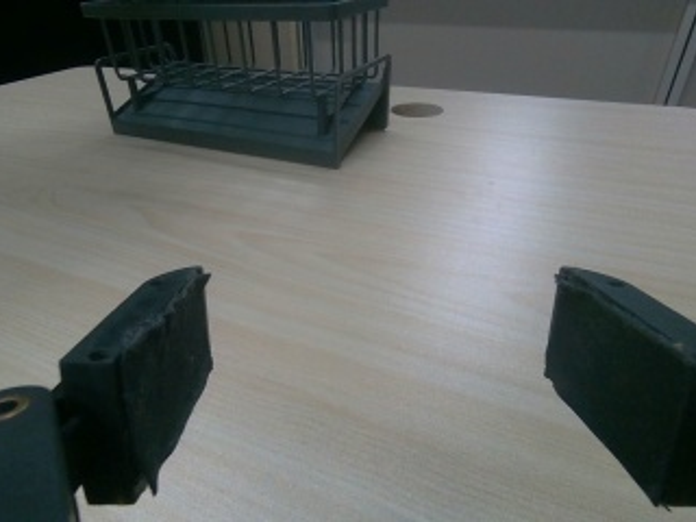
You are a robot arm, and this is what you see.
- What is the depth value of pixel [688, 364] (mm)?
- about 66 mm
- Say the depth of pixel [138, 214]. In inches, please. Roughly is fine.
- about 11 in
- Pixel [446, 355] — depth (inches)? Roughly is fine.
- about 7 in
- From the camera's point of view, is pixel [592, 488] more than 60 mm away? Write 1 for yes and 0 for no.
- 1
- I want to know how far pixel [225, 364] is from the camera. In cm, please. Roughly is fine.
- about 18 cm
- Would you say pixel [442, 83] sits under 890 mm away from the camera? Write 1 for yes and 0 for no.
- 0
